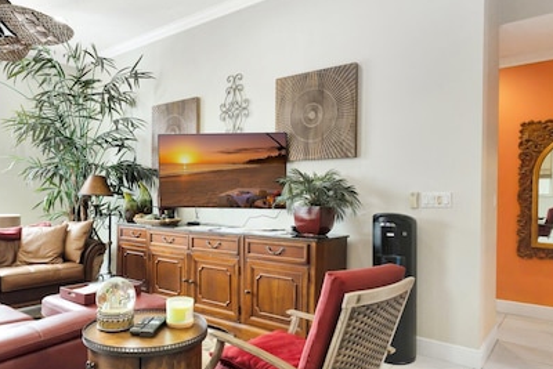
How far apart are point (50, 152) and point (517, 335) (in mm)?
5511

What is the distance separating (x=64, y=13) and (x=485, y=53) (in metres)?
4.34

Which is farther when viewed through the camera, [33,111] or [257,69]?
[33,111]

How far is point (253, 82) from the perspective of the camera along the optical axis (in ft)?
13.9

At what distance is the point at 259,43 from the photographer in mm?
4228

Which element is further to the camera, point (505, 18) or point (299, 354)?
point (505, 18)

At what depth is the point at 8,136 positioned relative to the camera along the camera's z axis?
5214 mm

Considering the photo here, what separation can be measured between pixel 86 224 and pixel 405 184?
3.23 meters

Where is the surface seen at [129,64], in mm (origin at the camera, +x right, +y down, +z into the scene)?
(-2076, -1679, 5536)

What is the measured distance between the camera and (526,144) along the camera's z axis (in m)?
4.62

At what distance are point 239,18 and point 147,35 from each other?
1548mm

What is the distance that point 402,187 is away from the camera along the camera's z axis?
3.42 metres

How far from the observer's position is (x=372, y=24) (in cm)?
361

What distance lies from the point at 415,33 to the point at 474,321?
223 cm

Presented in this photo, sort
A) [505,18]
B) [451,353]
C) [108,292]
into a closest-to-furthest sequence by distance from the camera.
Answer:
[108,292]
[451,353]
[505,18]

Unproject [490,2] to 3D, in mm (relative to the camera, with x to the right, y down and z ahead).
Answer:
(1595, -1383, 3372)

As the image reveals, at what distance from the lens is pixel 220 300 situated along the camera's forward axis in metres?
3.58

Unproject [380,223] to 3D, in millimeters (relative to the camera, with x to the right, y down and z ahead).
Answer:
(777, 301, 3225)

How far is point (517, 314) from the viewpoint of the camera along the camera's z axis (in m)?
4.58

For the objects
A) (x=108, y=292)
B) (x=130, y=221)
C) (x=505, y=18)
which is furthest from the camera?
(x=130, y=221)

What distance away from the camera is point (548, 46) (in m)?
4.38

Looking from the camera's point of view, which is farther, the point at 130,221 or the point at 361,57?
the point at 130,221

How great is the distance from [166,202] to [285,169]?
1.41m
